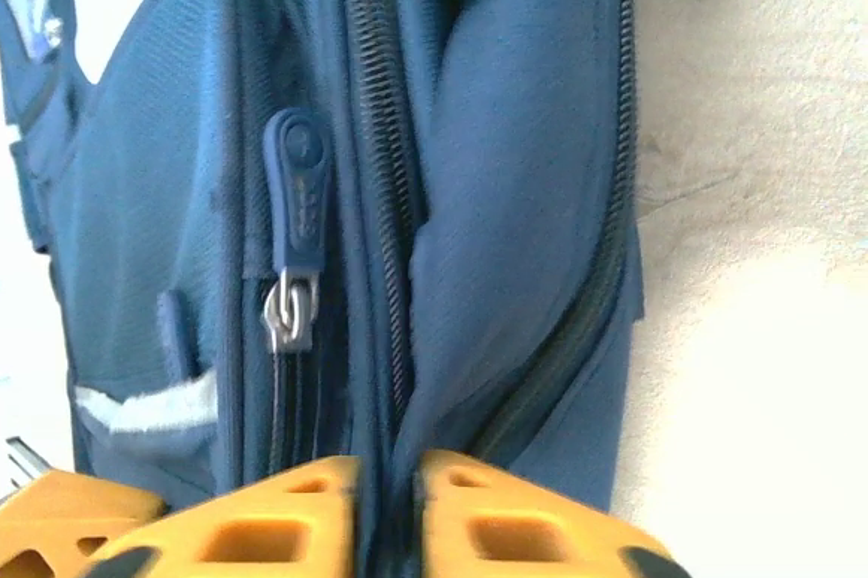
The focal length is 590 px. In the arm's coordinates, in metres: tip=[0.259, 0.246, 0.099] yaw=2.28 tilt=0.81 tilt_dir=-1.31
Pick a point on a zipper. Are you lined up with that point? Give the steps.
Zipper: pixel (563, 353)
Where the gripper would land if lowered straight down: (411, 485)
Error right in the image ≈ 0.005 m
Error up in the image ≈ 0.015 m
Image right, in the arm's axes = (cos(yaw), sin(yaw)) = (cos(2.28), sin(2.28)) = (-0.651, 0.759)
Image up, in the arm's axes = (-sin(yaw), cos(yaw)) = (-0.759, -0.651)
Move = error right × image right + error up × image up = 0.005 × (-0.651, 0.759) + 0.015 × (-0.759, -0.651) = (-0.015, -0.006) m
Goal = tip + move = (0.259, 0.246) + (-0.015, -0.006) = (0.244, 0.240) m
Length of the move = √((-0.015)² + (-0.006)²) = 0.016 m
Lined up (within 0.02 m)? 0.016 < 0.02, so yes
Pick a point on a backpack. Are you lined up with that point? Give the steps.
Backpack: pixel (392, 238)
Where the gripper would land if lowered straight down: (411, 485)
Error right in the image ≈ -0.007 m
Error up in the image ≈ 0.040 m
Image right, in the arm's axes = (cos(yaw), sin(yaw)) = (cos(2.28), sin(2.28)) = (-0.651, 0.759)
Image up, in the arm's axes = (-sin(yaw), cos(yaw)) = (-0.759, -0.651)
Move = error right × image right + error up × image up = -0.007 × (-0.651, 0.759) + 0.040 × (-0.759, -0.651) = (-0.026, -0.031) m
Goal = tip + move = (0.259, 0.246) + (-0.026, -0.031) = (0.233, 0.215) m
Length of the move = √((-0.026)² + (-0.031)²) = 0.040 m
Lined up (within 0.02 m)? 0.040 ≥ 0.02, so no
